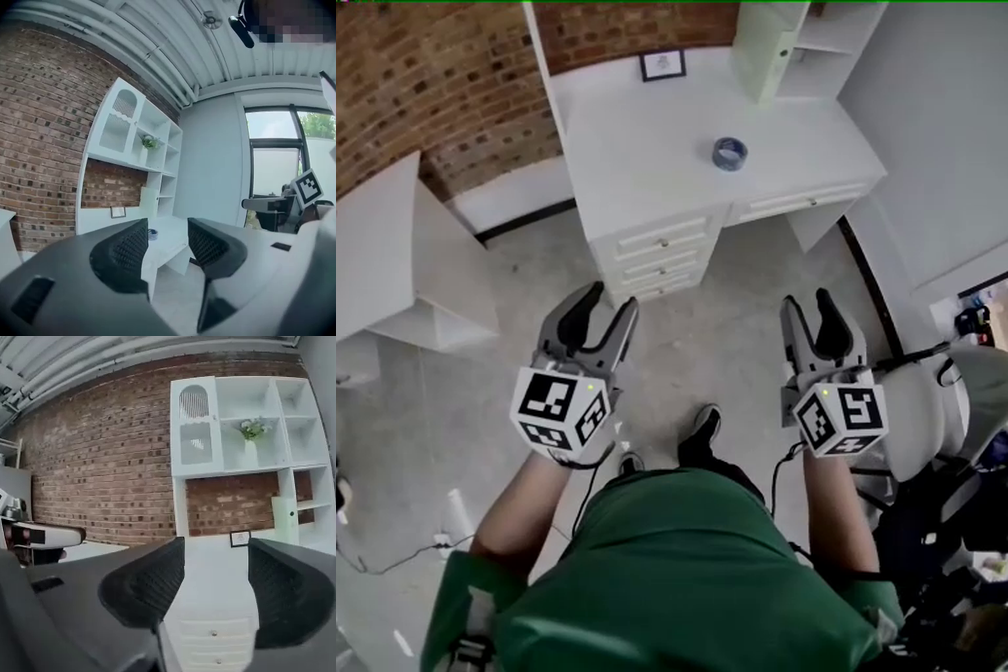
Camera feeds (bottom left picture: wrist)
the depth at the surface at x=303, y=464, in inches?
about 23.7 inches
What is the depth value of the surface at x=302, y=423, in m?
about 0.629 metres
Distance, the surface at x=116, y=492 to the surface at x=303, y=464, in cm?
about 150.7 centimetres
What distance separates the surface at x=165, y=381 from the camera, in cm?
about 116.5 centimetres
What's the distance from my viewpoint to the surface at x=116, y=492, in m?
about 1.408 metres
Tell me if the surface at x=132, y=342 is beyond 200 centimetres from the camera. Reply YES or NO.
NO
